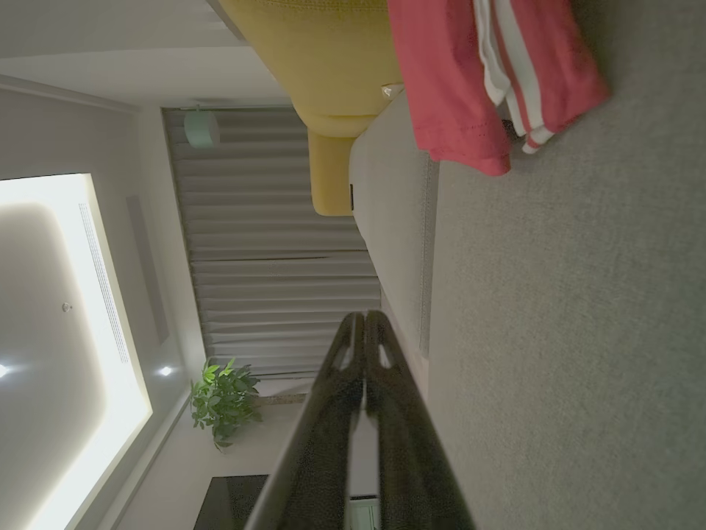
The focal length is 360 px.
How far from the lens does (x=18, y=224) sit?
7.252 feet

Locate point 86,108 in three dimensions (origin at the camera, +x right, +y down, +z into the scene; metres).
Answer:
(-2.077, -1.217, 2.904)

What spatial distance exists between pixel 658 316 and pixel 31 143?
10.491 ft

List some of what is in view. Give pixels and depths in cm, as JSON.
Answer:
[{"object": "garment", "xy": [449, 82], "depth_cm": 20.1}, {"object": "green plant", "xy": [221, 397], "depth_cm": 338.2}]

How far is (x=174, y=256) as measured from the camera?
388.0 centimetres

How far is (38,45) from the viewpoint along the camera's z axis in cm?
165.9

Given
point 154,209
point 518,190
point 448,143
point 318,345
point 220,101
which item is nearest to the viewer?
point 518,190

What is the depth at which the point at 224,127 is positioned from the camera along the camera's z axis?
3.670m

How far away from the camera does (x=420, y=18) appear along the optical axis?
20.9 cm

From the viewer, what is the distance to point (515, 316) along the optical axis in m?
0.212

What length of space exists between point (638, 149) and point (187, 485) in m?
3.625

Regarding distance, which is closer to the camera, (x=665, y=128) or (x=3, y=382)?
(x=665, y=128)

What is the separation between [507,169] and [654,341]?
0.362 feet

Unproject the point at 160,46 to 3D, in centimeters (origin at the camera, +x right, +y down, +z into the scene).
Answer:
(-86.0, -97.8, 168.8)

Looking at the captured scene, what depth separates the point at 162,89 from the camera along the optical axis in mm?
2672

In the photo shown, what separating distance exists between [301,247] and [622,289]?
12.859ft

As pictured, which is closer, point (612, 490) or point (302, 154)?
point (612, 490)

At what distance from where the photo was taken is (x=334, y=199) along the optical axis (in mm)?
3006
